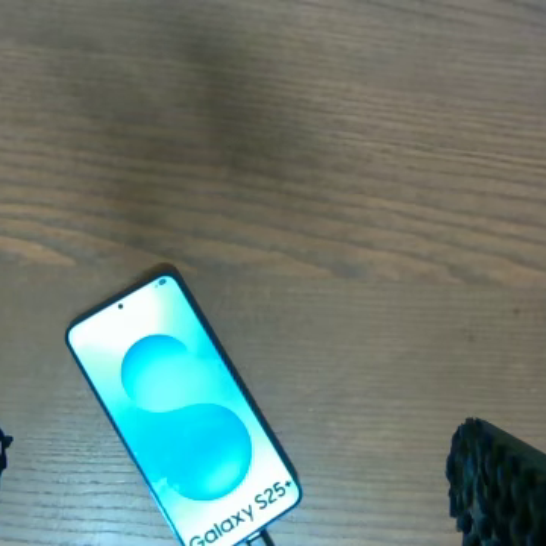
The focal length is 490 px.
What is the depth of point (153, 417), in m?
0.283
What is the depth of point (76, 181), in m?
0.306
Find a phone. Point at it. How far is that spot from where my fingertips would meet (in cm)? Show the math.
Where the fingertips would meet: at (220, 447), depth ≈ 9.5 cm
Phone: at (207, 452), depth ≈ 28.2 cm
Ahead = object depth − fingertip depth = 28.2 − 9.5 = 18.7 cm
Right of the fingertips ≈ -1.0 cm
Down from the fingertips ≈ 6.9 cm
Distance = √(ahead² + right² + down²) = √(18.7² + (-1.0)² + 6.9²) = 20.0 cm
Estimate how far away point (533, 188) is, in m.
0.341
